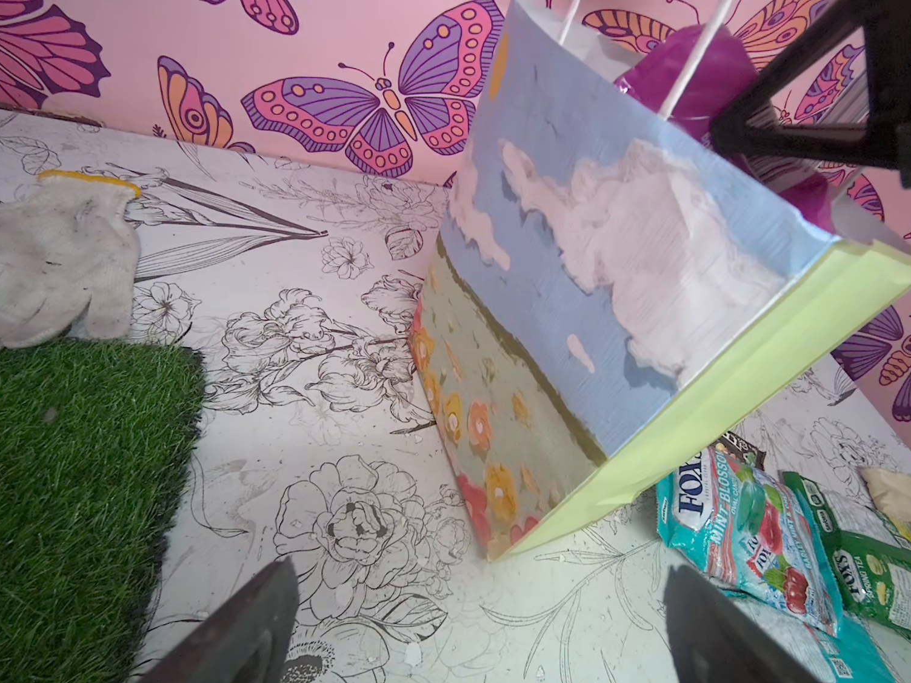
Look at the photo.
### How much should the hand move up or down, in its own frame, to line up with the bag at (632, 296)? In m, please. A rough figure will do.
0.03 m up

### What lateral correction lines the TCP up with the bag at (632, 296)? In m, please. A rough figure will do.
0.06 m right

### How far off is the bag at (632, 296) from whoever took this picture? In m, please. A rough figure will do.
0.17 m

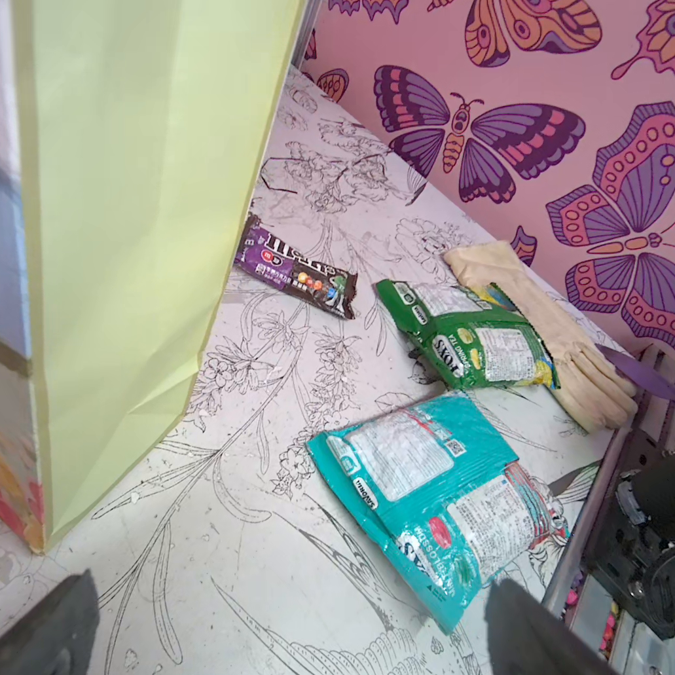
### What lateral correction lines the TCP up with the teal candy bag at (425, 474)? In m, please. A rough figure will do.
0.09 m right

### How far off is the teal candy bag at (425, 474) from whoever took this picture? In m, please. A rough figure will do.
0.30 m

